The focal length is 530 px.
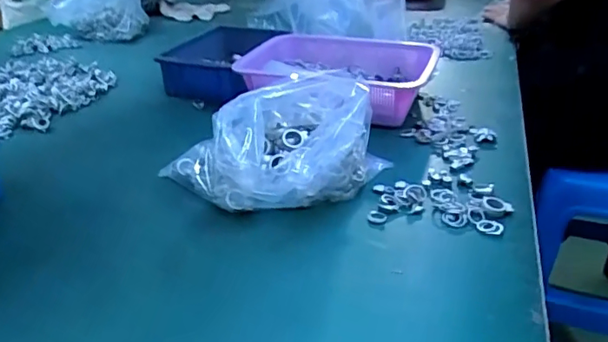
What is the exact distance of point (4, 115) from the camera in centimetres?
83.9

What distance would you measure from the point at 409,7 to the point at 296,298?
1.063 meters

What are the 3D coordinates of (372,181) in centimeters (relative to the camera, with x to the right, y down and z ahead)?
(8.6, 1.4, 66.1)

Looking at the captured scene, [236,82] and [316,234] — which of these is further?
[236,82]

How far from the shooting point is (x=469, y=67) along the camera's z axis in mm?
1022

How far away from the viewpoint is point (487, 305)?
47.8cm

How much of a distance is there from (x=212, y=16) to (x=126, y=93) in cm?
54.7

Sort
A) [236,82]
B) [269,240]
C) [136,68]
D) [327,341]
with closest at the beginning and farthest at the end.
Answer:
[327,341] → [269,240] → [236,82] → [136,68]

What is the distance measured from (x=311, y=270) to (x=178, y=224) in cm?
17.6

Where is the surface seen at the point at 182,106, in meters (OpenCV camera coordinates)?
(-0.211, -0.113, 0.919)

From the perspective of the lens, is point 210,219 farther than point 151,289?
Yes

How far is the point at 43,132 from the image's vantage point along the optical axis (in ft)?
2.691

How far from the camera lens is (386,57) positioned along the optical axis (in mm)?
969

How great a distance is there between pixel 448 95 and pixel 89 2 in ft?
2.836

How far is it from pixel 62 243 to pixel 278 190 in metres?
0.243

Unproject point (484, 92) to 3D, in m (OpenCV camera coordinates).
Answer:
(0.314, -0.137, 0.918)

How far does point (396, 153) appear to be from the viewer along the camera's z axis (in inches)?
29.02

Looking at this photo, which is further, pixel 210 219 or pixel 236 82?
pixel 236 82

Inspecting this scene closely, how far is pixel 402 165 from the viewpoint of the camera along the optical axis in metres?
0.701

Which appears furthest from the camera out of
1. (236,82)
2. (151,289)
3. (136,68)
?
(136,68)

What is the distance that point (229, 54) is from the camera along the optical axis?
1095 millimetres

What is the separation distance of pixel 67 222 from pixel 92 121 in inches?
12.51

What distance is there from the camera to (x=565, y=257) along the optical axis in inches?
60.37
